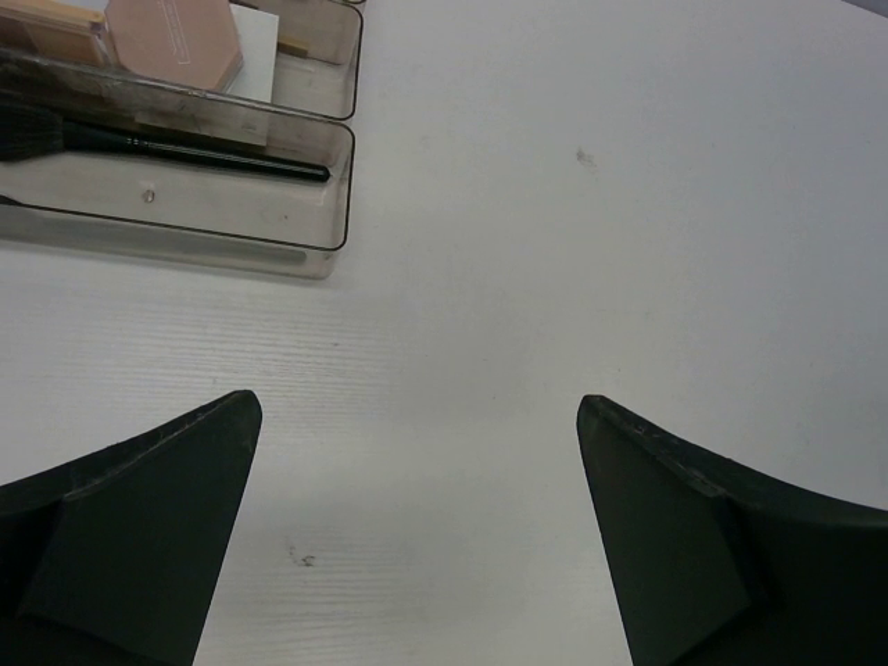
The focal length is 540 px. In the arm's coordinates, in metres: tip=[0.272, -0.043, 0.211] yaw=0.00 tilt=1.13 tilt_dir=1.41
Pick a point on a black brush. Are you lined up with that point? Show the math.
Black brush: pixel (32, 131)
Going straight down, the gripper lands at: (325, 436)
Gap right in the picture ≈ -0.174 m
Gap up in the picture ≈ 0.165 m
Picture right, in the arm's axes = (cos(yaw), sin(yaw)) = (cos(0.00), sin(0.00)) = (1.000, 0.000)
Picture up, in the arm's axes = (-sin(yaw), cos(yaw)) = (0.000, 1.000)
Move = gap right × picture right + gap up × picture up = -0.174 × (1.000, 0.000) + 0.165 × (0.000, 1.000) = (-0.174, 0.165) m
Goal = tip + move = (0.272, -0.043) + (-0.174, 0.165) = (0.098, 0.122) m
Length of the move = √((-0.174)² + 0.165²) = 0.240 m
Lined up (within 0.02 m)? 0.240 ≥ 0.02, so no
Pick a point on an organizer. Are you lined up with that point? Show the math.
Organizer: pixel (140, 207)
Going straight down, the gripper lands at: (325, 436)
Gap right in the picture ≈ -0.117 m
Gap up in the picture ≈ 0.132 m
Picture right, in the arm's axes = (cos(yaw), sin(yaw)) = (cos(0.00), sin(0.00)) = (1.000, 0.000)
Picture up, in the arm's axes = (-sin(yaw), cos(yaw)) = (0.000, 1.000)
Move = gap right × picture right + gap up × picture up = -0.117 × (1.000, 0.000) + 0.132 × (0.000, 1.000) = (-0.117, 0.132) m
Goal = tip + move = (0.272, -0.043) + (-0.117, 0.132) = (0.155, 0.089) m
Length of the move = √((-0.117)² + 0.132²) = 0.176 m
Lined up (within 0.02 m)? 0.176 ≥ 0.02, so no
